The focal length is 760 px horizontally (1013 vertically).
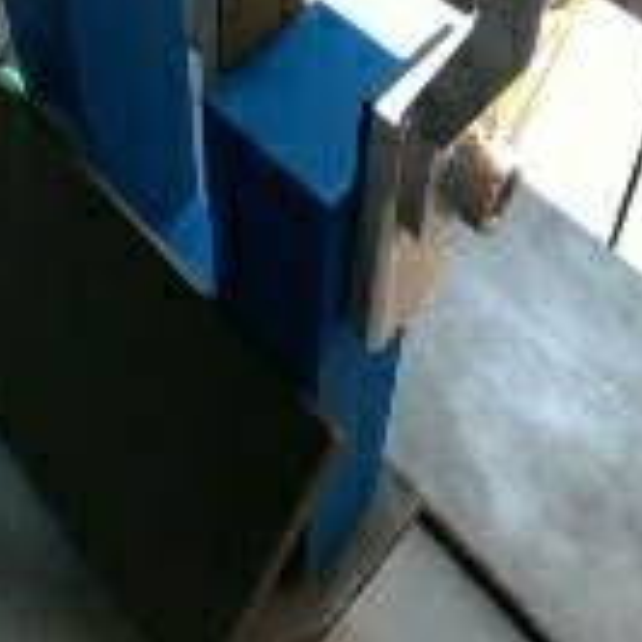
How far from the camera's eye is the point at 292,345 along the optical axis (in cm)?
14.2

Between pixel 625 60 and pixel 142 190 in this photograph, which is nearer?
pixel 142 190

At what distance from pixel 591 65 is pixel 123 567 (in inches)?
20.79

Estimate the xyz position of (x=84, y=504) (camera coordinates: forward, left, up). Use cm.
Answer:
(15.4, 5.0, -2.9)

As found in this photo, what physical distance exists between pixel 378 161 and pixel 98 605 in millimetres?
85

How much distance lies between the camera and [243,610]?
13.8cm

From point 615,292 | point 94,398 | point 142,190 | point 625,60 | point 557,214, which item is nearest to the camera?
point 94,398

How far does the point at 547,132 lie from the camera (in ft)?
1.942

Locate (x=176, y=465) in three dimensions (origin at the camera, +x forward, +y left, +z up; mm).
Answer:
(146, 29, -21)

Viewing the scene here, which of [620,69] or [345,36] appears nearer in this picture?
[345,36]

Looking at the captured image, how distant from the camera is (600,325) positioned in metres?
0.433

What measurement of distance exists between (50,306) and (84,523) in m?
0.037

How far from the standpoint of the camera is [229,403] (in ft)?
0.469

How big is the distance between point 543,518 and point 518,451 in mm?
30

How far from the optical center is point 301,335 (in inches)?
5.47

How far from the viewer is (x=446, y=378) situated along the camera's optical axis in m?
0.403

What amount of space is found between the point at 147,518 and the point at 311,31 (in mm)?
77

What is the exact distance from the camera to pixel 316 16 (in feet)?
0.469

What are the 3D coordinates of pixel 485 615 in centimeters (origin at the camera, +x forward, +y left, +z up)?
(31.8, -6.9, -9.3)

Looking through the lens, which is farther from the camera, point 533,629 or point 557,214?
point 557,214

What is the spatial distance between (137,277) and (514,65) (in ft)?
0.272

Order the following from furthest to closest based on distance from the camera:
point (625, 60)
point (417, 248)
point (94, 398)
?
point (625, 60)
point (94, 398)
point (417, 248)

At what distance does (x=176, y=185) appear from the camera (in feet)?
0.659
